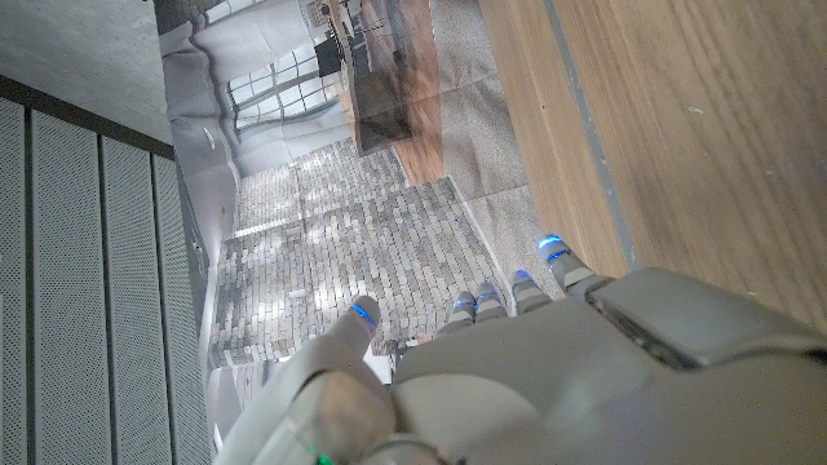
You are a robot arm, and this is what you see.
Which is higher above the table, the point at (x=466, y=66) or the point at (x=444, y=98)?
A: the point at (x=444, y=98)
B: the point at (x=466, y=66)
A

